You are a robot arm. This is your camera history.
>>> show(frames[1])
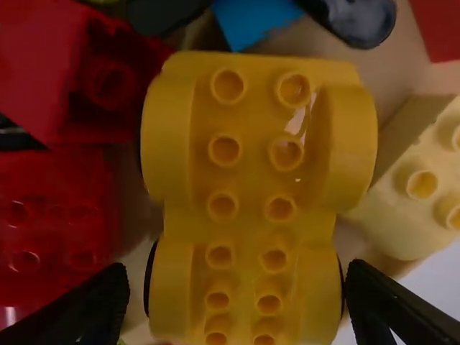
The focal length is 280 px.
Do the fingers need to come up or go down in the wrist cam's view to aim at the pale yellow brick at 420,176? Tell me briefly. Up in the wrist-cam view.
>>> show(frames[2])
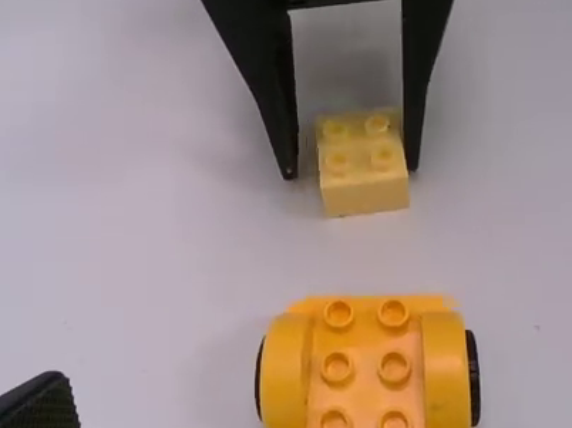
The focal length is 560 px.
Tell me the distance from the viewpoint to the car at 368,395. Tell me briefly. The depth is 15 cm.
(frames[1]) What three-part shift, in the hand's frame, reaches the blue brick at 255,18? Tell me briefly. You'd move 0 cm to the right, 8 cm up and 1 cm forward.
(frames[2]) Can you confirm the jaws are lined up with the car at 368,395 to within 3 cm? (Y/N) N
